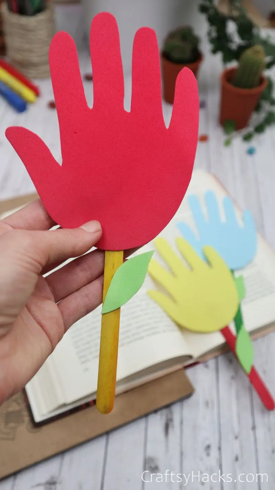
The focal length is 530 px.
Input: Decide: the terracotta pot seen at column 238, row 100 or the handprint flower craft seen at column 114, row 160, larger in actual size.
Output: the handprint flower craft
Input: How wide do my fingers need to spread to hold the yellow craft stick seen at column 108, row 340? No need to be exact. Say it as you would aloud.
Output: one centimetre
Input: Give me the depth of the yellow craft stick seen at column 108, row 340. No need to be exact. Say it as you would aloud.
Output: thirty-three centimetres
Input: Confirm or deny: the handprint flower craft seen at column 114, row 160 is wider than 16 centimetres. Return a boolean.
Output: false
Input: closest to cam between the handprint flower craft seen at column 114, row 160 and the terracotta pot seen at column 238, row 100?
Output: the handprint flower craft
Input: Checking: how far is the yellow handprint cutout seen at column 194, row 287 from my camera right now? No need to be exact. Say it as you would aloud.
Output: forty-three centimetres
